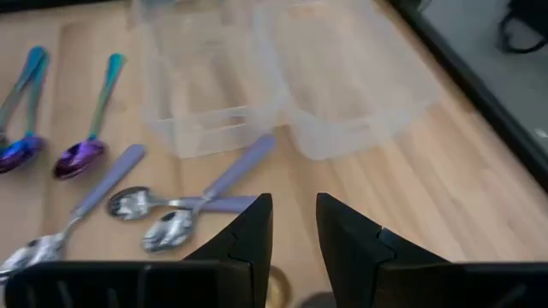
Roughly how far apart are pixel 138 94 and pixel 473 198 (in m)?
0.426

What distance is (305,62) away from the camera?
1.327 feet

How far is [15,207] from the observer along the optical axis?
27.8cm

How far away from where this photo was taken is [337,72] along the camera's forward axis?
0.398 metres

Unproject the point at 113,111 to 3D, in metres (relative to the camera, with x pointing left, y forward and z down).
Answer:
(0.197, 0.343, -0.055)

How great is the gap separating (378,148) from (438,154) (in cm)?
7.6

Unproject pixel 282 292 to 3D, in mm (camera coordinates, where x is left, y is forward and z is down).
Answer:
(-10, 252, 125)

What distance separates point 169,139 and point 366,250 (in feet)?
0.994

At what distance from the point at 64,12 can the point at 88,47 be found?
0.329 feet

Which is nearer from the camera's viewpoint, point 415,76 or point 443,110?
point 443,110

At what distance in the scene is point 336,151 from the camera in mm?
332

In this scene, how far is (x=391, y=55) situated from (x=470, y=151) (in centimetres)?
18.0

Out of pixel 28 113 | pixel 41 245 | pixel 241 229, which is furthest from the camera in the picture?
pixel 28 113

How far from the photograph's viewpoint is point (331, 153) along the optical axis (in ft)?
1.085

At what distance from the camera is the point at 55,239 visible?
10.25 inches

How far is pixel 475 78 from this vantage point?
15.36 inches

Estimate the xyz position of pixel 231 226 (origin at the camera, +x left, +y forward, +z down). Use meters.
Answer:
(0.011, 0.075, 0.019)

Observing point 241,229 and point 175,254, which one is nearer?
point 241,229

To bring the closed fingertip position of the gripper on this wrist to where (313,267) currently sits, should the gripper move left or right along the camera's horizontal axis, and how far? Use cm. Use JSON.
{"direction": "right", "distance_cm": 3.0}

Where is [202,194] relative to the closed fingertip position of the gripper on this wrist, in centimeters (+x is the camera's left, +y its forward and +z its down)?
(8.4, 18.8, 2.3)

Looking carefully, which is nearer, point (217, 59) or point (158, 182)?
point (158, 182)

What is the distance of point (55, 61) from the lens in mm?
380

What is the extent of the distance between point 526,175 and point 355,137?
20.8 cm

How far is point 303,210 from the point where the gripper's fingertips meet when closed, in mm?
190

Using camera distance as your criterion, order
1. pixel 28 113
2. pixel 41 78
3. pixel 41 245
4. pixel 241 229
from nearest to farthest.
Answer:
pixel 241 229 < pixel 41 245 < pixel 28 113 < pixel 41 78

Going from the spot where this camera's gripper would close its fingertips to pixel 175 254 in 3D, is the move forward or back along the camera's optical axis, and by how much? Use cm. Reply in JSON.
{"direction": "forward", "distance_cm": 15.6}

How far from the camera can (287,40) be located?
1.397ft
